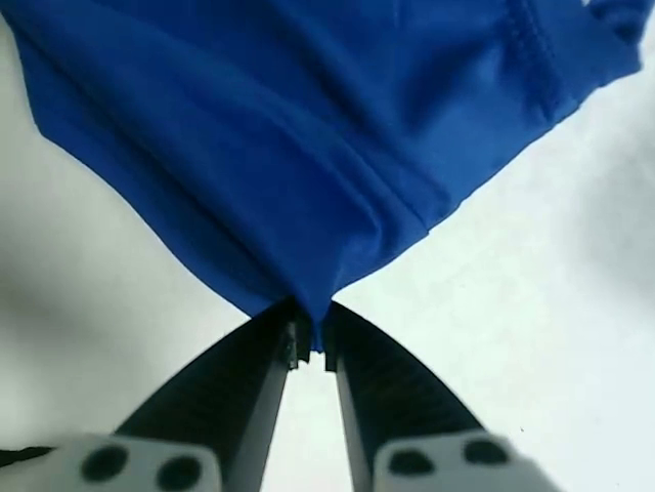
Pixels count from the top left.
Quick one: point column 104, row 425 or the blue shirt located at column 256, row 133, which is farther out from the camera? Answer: point column 104, row 425
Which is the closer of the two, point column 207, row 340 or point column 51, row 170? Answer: point column 51, row 170
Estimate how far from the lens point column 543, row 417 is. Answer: 17.7 cm
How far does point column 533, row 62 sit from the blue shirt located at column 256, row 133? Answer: 8.1 cm
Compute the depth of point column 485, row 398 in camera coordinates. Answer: 17.4 cm
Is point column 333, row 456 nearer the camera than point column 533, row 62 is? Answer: no
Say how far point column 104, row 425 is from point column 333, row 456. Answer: 8.8 cm
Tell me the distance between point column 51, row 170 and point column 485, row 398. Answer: 16.7 cm
